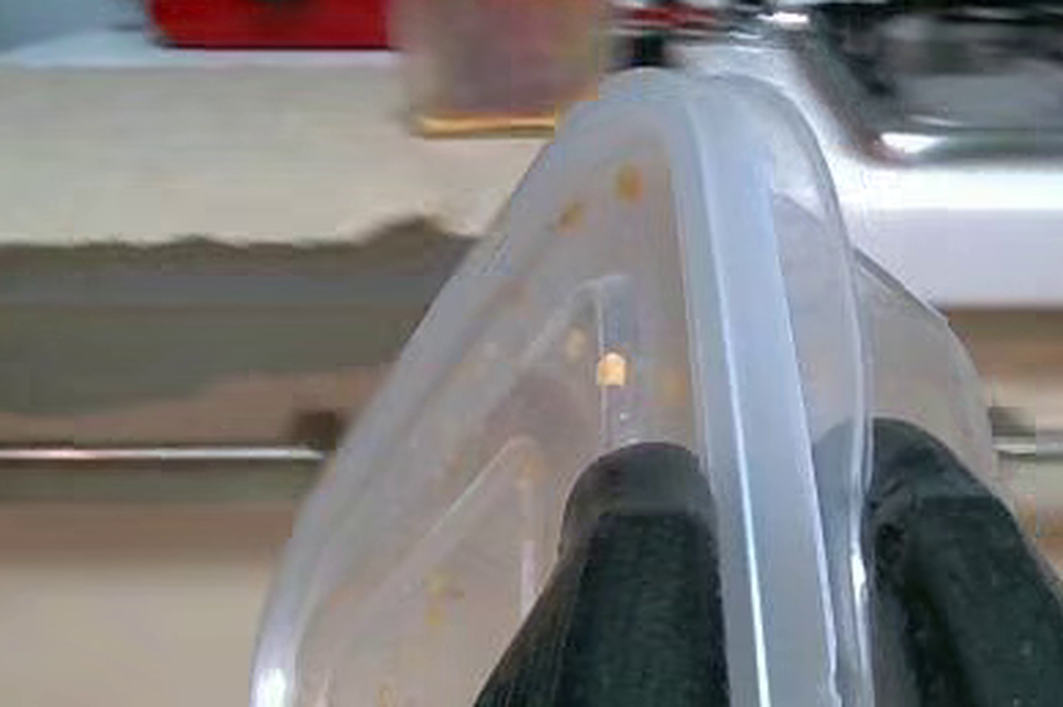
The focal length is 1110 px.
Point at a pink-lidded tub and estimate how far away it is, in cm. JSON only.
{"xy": [506, 25], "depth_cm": 45.3}
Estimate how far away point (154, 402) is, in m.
0.421
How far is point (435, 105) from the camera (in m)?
0.471
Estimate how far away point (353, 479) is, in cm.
22.6
